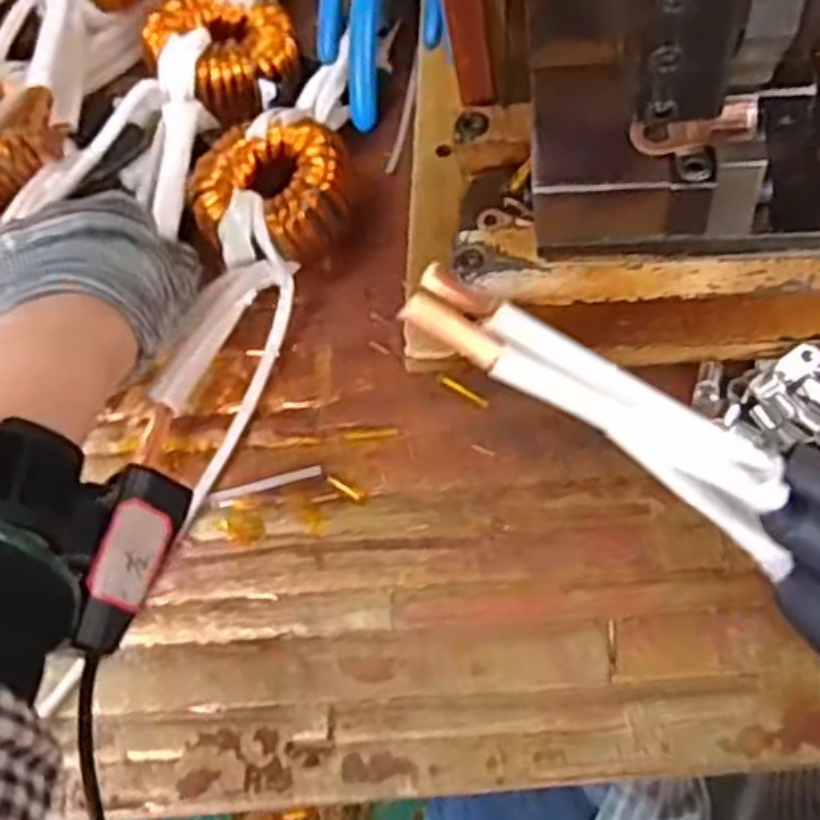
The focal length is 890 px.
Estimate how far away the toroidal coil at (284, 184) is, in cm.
45.6
